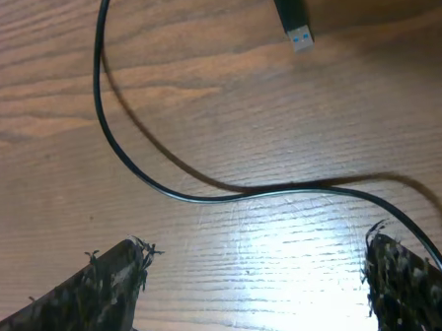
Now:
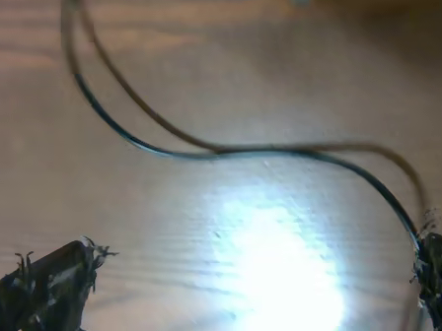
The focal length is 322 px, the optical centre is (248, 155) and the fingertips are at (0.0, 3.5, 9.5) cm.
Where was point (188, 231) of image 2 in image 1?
[221, 271]
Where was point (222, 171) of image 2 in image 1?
[247, 211]
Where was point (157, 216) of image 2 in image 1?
[190, 257]
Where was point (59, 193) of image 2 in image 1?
[99, 242]
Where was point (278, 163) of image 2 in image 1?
[300, 198]
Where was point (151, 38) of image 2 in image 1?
[171, 94]
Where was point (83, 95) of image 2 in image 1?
[112, 149]
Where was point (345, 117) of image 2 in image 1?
[362, 150]
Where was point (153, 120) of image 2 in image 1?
[180, 169]
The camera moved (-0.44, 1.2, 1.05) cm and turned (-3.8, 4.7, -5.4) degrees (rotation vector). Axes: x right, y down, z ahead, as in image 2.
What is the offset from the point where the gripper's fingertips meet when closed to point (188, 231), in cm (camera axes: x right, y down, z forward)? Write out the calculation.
In image 1: (221, 271)
Lens distortion: small
With the camera's turn undone = (221, 271) rotated by (3.8, -4.7, 5.4) degrees = (185, 244)
Shift in y = 244 - 231 = 13 px
Pixels from centre = 244 - 155 = 89 px
Depth = (focal length * move down - pixels from centre * move ahead) / shift = (322 * 1.2 - 89 * 1.05) / 13 = (386.4 - 93.45) / 13 = 292.95 / 13 = 22.5 cm
Right of the camera = (x - centre x) * depth / focal length = (188 - 248) * 22.5 / 322 = -4.2 cm
Down from the camera = (y - centre y) * depth / focal length = (231 - 155) * 22.5 / 322 = 5.3 cm
From the fingertips = (right, down, depth) - fingertips = (-4.2, 5.3, 22.5) - (0.0, 3.5, 9.5) = (-4.2, 1.8, 13.0) cm
Between the fingers? no
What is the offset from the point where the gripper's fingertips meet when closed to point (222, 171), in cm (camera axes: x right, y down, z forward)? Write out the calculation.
In image 1: (247, 211)
Lens distortion: small
With the camera's turn undone = (247, 211) rotated by (3.8, -4.7, 5.4) degrees = (216, 188)
Shift in y = 188 - 171 = 17 px
Pixels from centre = 188 - 155 = 33 px
Depth = (focal length * move down - pixels from centre * move ahead) / shift = (322 * 1.2 - 33 * 1.05) / 17 = (386.4 - 34.65) / 17 = 351.75 / 17 = 20.7 cm
Right of the camera = (x - centre x) * depth / focal length = (222 - 248) * 20.7 / 322 = -1.7 cm
Down from the camera = (y - centre y) * depth / focal length = (171 - 155) * 20.7 / 322 = 1.0 cm
From the fingertips = (right, down, depth) - fingertips = (-1.7, 1.0, 20.7) - (0.0, 3.5, 9.5) = (-1.7, -2.5, 11.2) cm
Between the fingers? no
